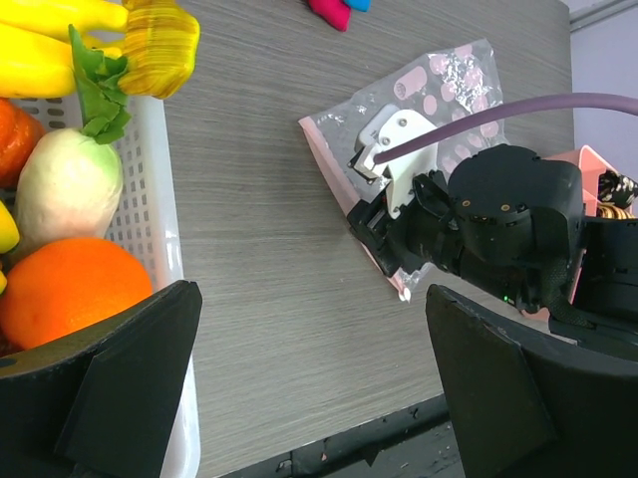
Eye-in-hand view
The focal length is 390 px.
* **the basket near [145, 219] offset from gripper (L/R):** left 4in
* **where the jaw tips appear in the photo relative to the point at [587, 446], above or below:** above
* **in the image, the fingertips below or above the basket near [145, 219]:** below
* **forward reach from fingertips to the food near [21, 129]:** 5in
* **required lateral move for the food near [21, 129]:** left
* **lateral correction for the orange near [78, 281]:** left
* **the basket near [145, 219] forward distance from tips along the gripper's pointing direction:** 4in
